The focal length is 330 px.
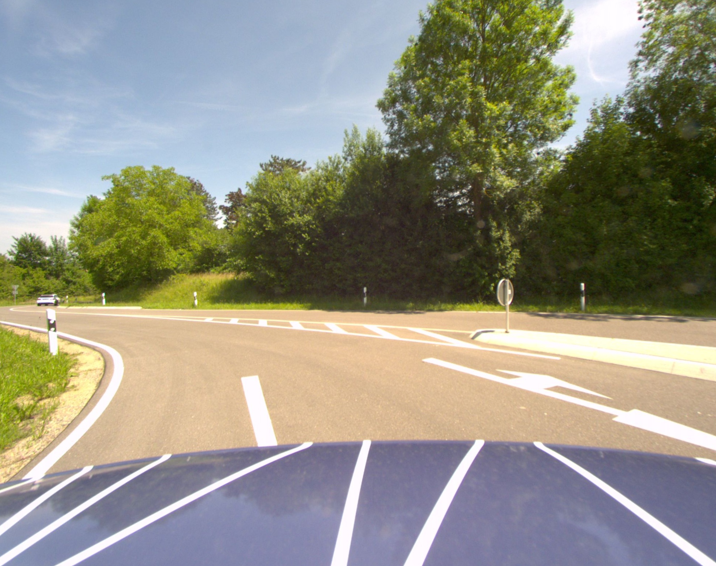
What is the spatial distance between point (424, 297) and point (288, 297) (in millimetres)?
9030

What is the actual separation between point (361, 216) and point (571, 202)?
31.8ft

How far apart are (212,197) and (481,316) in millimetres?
54798

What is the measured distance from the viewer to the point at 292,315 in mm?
15031

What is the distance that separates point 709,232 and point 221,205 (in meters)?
51.5

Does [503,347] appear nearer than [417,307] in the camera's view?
Yes

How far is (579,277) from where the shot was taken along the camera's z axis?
14055mm

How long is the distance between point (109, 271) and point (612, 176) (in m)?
43.5

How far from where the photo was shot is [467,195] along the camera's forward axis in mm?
20970

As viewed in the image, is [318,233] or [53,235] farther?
[53,235]

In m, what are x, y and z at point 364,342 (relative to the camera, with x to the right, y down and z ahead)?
(0.16, 1.46, 8.22)

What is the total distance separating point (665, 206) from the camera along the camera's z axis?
1246 cm

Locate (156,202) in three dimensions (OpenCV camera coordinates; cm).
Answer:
(-1697, -678, 2845)

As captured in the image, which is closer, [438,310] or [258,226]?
[438,310]

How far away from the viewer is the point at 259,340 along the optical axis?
8903 mm

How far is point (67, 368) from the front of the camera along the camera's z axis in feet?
22.7

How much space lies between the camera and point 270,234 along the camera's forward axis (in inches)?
852

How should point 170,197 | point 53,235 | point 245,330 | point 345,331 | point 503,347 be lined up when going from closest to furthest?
point 503,347 < point 345,331 < point 245,330 < point 170,197 < point 53,235

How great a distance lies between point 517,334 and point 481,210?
9.19m

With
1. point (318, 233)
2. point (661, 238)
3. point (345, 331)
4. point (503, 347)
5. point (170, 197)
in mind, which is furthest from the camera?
point (170, 197)

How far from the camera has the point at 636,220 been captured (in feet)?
41.9

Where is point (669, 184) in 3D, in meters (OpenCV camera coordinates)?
(11.83, -3.72, 12.23)

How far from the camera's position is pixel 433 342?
800cm
